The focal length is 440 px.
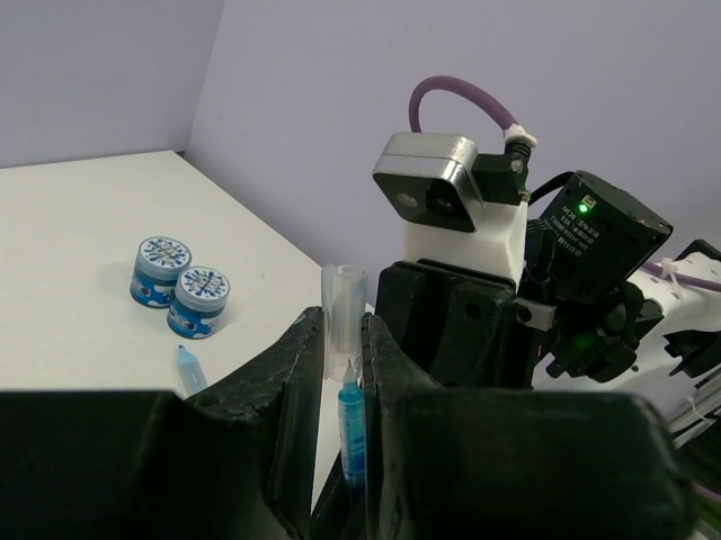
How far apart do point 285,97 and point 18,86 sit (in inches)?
15.18

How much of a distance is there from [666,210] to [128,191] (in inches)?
31.61

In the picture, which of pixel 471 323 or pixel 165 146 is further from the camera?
pixel 165 146

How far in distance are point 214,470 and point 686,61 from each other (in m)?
0.677

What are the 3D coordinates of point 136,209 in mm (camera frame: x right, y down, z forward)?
(-357, -103, 702)

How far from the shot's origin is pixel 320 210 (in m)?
0.825

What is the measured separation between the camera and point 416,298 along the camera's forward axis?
0.644 feet

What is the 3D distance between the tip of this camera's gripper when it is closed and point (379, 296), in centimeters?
5.9

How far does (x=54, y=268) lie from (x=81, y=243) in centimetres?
6.1

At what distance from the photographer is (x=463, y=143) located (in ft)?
0.579

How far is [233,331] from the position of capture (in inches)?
23.59

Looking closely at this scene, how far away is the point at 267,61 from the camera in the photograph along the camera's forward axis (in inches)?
30.59

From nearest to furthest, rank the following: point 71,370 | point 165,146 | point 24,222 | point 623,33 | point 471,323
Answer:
1. point 471,323
2. point 71,370
3. point 623,33
4. point 24,222
5. point 165,146

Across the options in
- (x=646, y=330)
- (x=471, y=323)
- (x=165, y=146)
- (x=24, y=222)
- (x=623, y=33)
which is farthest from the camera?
(x=165, y=146)

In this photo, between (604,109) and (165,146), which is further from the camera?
(165,146)

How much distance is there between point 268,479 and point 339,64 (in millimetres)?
756

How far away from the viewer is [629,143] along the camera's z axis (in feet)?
1.876

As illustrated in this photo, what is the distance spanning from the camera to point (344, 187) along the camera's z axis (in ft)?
2.584

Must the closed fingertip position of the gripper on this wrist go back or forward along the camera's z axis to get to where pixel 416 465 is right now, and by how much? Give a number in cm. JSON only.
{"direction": "back", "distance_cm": 11.5}

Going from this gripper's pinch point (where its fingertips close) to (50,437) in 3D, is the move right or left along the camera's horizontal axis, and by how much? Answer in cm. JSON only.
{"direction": "left", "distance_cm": 1.7}

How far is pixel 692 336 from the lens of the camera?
44.2 cm

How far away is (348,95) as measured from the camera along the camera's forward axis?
28.72 inches

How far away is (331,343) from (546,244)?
14.9 centimetres

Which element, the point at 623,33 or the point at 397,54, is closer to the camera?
the point at 623,33

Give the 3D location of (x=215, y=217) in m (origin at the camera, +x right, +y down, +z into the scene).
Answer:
(-0.257, -0.100, 0.783)

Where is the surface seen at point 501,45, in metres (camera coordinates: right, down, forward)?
(0.195, -0.315, 0.604)

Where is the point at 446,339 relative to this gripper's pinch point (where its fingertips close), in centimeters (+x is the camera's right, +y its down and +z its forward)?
(4.2, 1.0, 3.4)
